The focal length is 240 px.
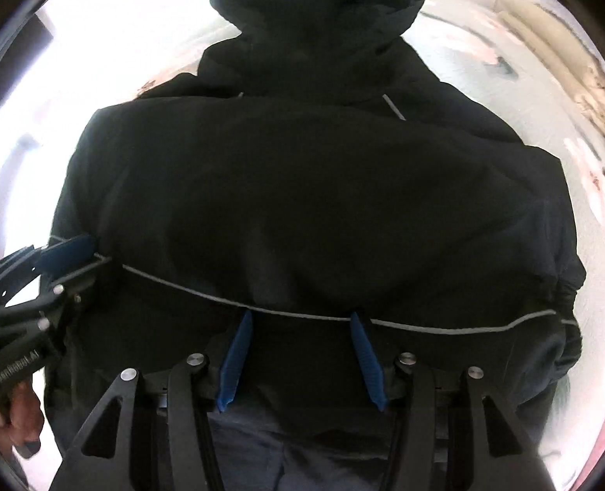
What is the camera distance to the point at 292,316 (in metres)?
0.129

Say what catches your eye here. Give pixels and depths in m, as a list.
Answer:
- black hooded jacket [322, 188]: 0.124 m

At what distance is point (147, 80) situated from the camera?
0.876 feet

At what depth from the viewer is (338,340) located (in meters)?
0.123

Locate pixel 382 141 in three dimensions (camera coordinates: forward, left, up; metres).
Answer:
(0.126, -0.047, 0.061)

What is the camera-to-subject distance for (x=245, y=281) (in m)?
0.125

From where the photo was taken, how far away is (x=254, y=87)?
179 millimetres

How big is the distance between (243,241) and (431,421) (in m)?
0.116

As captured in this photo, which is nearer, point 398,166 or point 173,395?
point 173,395

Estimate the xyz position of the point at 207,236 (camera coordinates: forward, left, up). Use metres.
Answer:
(0.130, 0.054, 0.005)

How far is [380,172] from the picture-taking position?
12.4cm

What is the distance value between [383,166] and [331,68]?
0.392 feet

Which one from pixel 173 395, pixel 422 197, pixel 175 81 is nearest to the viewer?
pixel 173 395

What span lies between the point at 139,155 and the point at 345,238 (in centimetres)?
16.1

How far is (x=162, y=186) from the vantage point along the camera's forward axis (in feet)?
0.447

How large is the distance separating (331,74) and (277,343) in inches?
8.18

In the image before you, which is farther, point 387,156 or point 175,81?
point 175,81

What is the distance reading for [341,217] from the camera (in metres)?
0.122
